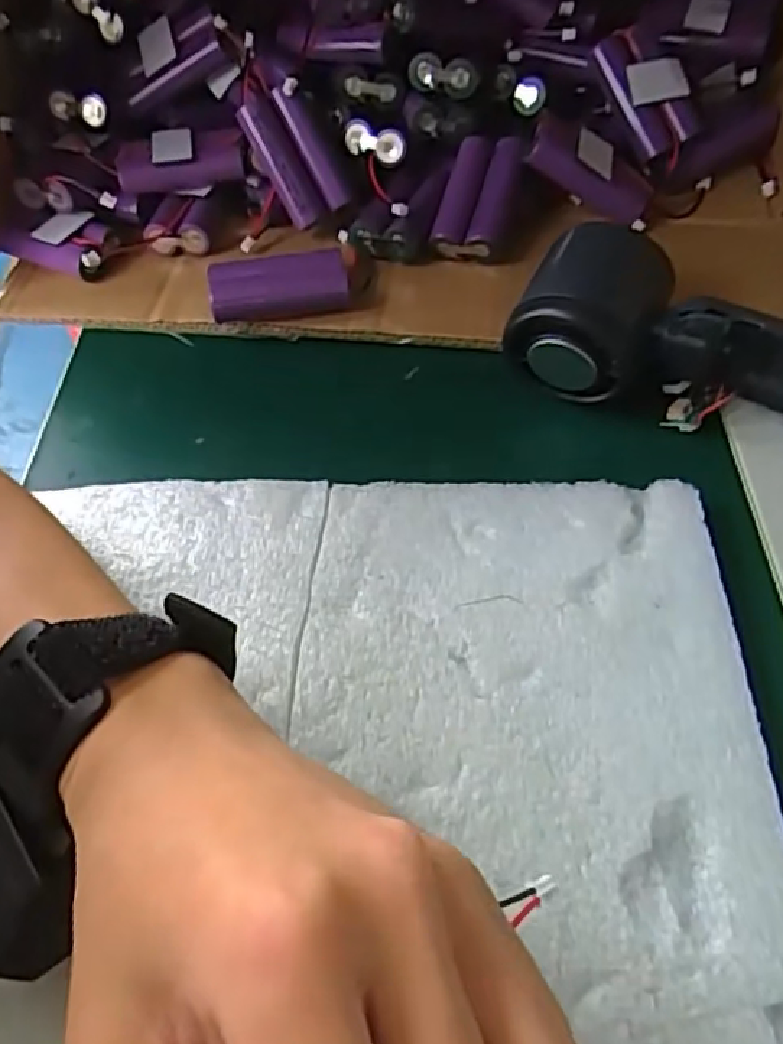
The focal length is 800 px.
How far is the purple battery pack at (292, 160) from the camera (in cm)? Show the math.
Edge pixels: (247, 85), (326, 220)
Physical span ≈ 8.1 cm
Span in pixels = √((326 − 247)² + (220 − 85)²) = 156 px
Depth = focal length × physical span / span in pixels = 800 × 8.1 / 156 = 41.5 cm
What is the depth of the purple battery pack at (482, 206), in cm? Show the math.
Edge pixels: (501, 138), (463, 259)
Physical span ≈ 6.4 cm
Span in pixels = √((501 − 463)² + (259 − 138)²) = 127 px
Depth = focal length × physical span / span in pixels = 800 × 6.4 / 127 = 40.3 cm
